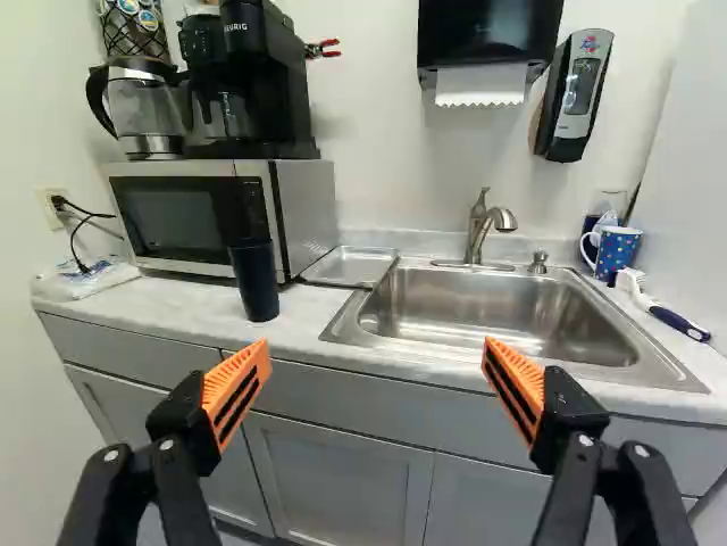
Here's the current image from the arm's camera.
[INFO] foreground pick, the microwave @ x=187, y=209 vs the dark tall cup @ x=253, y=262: dark tall cup
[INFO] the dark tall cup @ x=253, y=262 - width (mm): 74
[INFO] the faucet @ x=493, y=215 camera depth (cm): 67.7
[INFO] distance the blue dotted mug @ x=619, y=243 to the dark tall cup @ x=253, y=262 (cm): 89.3
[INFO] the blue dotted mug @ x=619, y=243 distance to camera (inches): 27.5
